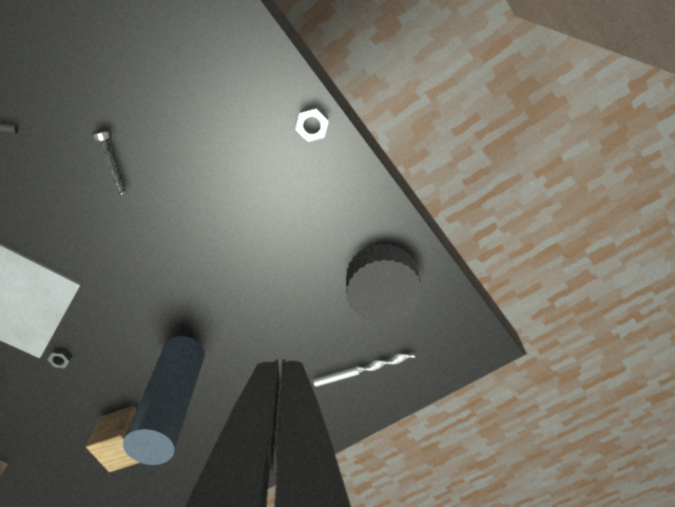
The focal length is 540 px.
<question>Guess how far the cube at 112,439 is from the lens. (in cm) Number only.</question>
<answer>38.6</answer>
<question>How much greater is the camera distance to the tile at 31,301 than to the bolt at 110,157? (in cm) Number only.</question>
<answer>5.3</answer>
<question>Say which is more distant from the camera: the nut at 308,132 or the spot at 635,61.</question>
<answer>spot at 635,61</answer>
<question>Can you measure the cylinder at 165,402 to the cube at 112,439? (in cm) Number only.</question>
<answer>9.6</answer>
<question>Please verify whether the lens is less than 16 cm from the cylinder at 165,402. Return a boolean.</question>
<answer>False</answer>
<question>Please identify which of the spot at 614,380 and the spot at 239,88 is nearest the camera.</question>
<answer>spot at 239,88</answer>
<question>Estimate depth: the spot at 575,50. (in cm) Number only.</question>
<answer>106.9</answer>
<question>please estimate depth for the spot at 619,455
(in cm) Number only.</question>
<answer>164.9</answer>
